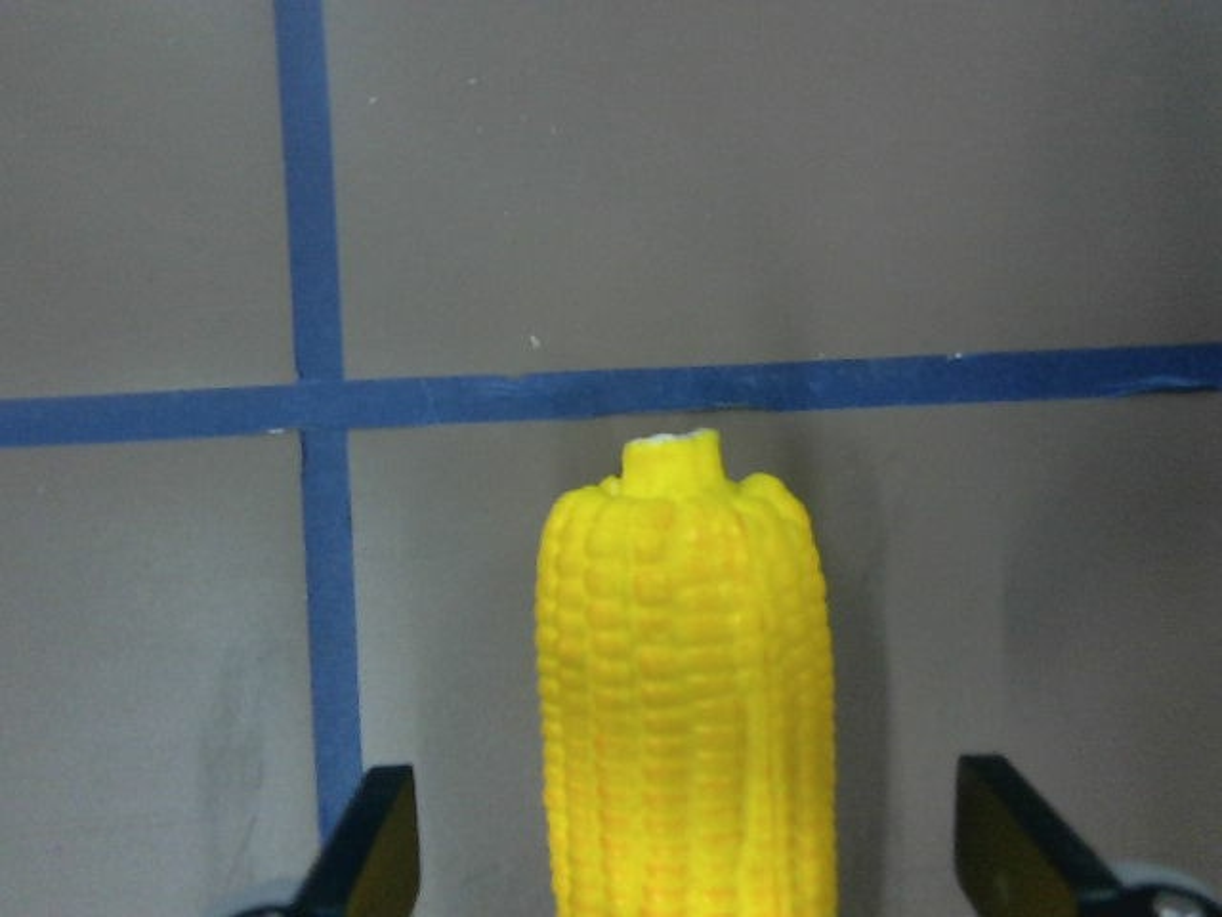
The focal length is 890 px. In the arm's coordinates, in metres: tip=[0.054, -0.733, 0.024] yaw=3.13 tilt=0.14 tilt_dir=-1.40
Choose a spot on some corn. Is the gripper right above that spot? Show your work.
Corn: at (684, 640)
Spot straight below the gripper: (681, 780)
Gap right in the picture ≈ 0.001 m
Gap up in the picture ≈ 0.029 m
Picture right, in the arm's axes = (cos(yaw), sin(yaw)) = (cos(3.13), sin(3.13)) = (-1.000, 0.012)
Picture up, in the arm's axes = (-sin(yaw), cos(yaw)) = (-0.012, -1.000)
Move = gap right · picture right + gap up · picture up = 0.001 · (-1.000, 0.012) + 0.029 · (-0.012, -1.000) = (-0.001, -0.029) m
New position = tip + move = (0.054, -0.733) + (-0.001, -0.029) = (0.053, -0.762) m
Distance to move = √((-0.001)² + (-0.029)²) = 0.029 m
Lined up (within 0.02 m)? 0.029 ≥ 0.02, so no
